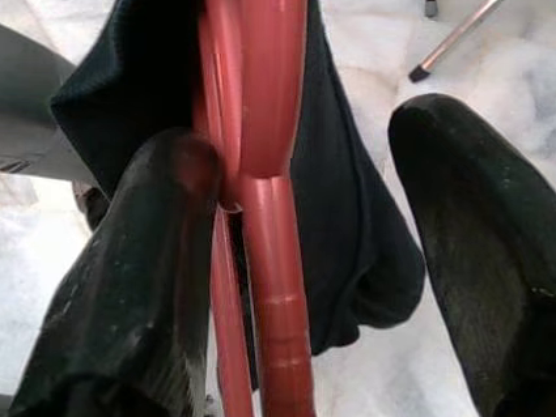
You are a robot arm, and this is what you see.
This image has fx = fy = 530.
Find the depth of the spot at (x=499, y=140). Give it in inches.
Approx. 3.1 in
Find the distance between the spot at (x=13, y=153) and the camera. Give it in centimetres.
Approx. 31.4 cm
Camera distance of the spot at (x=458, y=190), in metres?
Approx. 0.075 m
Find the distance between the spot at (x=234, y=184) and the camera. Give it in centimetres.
Approx. 9.2 cm
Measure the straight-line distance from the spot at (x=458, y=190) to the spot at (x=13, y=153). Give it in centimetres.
Approx. 30.4 cm
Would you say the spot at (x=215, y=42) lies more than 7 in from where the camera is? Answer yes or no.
No
